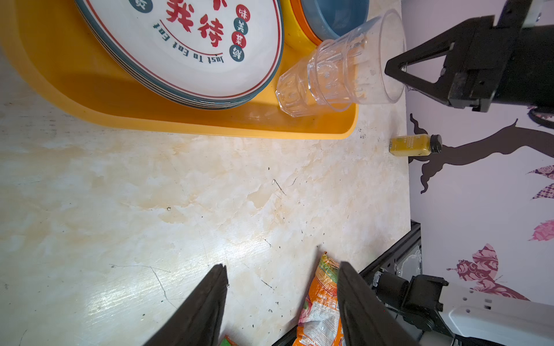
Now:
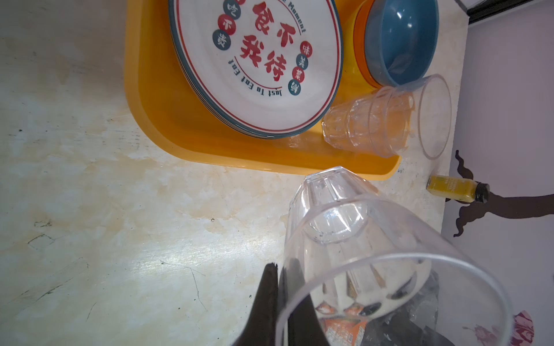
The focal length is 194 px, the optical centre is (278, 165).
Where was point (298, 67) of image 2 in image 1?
[237, 31]
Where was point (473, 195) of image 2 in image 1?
[429, 147]
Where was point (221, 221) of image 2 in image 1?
[179, 209]
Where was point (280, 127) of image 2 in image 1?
[226, 93]
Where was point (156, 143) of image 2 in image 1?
[61, 108]
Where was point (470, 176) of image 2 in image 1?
[424, 133]
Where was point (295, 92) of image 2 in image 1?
[238, 58]
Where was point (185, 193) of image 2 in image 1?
[128, 182]
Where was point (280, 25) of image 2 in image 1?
out of view
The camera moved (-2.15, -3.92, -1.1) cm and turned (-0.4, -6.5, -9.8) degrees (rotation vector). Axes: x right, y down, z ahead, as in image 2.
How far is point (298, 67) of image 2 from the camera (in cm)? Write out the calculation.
Same point in image 1: (237, 31)
Lens distortion: small, but non-square pixels can throw off triangulation
Estimated depth ≈ 24.4 cm
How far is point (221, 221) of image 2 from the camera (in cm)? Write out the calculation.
Same point in image 1: (179, 209)
Lens distortion: small
Without the rotation = (179, 209) rotated by (0.4, 6.5, 9.8) degrees = (200, 191)
Parallax in y = 191 − 221 = -30 px
Pixels from centre = 191 − 165 = 26 px
Depth = (focal length × move down − pixels from centre × move ahead) ÷ parallax = (194 × (-3.92) − 26 × (-1.1)) ÷ (-30) = (-760.48 − (-28.6)) ÷ (-30) = -731.88 ÷ (-30) = 24.4 cm
